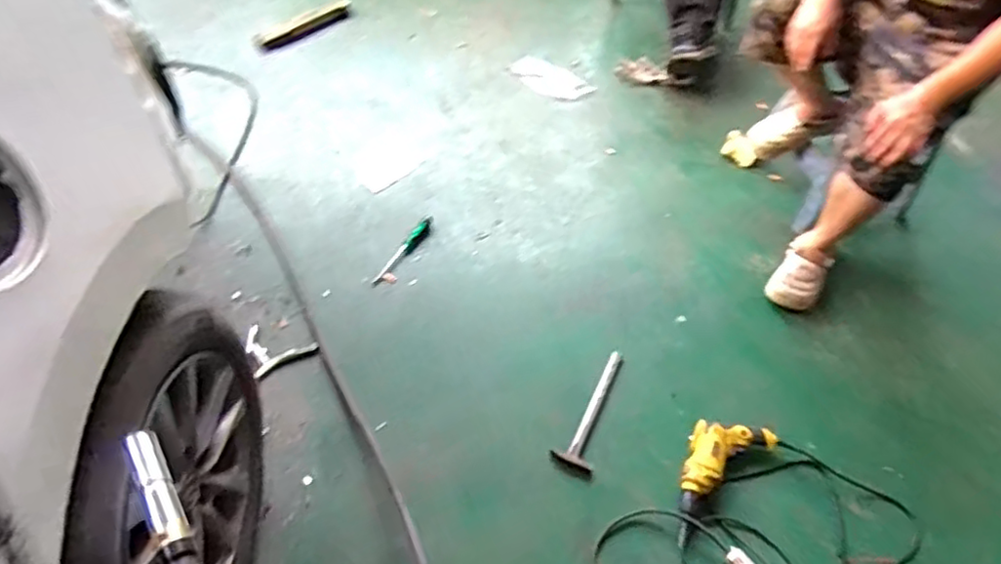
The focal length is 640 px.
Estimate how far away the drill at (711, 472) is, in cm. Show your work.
Opposite edges: (778, 437), (678, 547)
Actual size across the view ~ 31.7 cm
Size in pixels = sqrt((778 - 678)**2 + (547 - 437)**2) = 149 px
Depth = focal length * actual size / size in pixels = 640 * 31.7 / 149 = 136.2 cm
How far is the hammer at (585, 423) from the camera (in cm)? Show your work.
Opposite edges: (613, 351), (580, 473)
Actual size across the view ~ 28.9 cm
Size in pixels = sqrt((613 - 580)**2 + (473 - 351)**2) = 126 px
Depth = focal length * actual size / size in pixels = 640 * 28.9 / 126 = 146.8 cm
